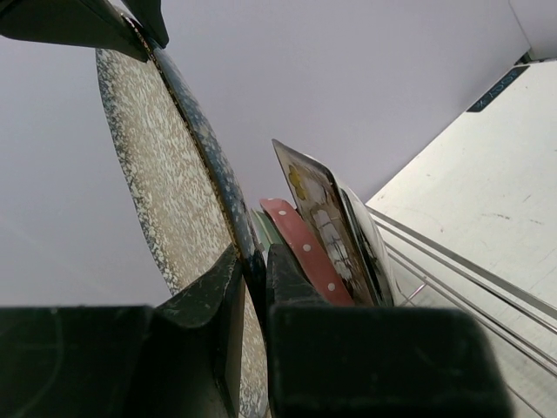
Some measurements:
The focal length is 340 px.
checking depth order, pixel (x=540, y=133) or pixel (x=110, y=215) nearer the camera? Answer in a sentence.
Of pixel (x=540, y=133) and pixel (x=110, y=215), the one in front from the camera's view is pixel (x=540, y=133).
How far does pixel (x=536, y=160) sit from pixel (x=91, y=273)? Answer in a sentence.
Taking depth into account, pixel (x=91, y=273) and pixel (x=536, y=160) are 0.646 meters apart.
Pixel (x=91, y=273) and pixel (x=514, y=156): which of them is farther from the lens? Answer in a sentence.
Given pixel (x=91, y=273) and pixel (x=514, y=156), the farther one from the lens is pixel (x=91, y=273).
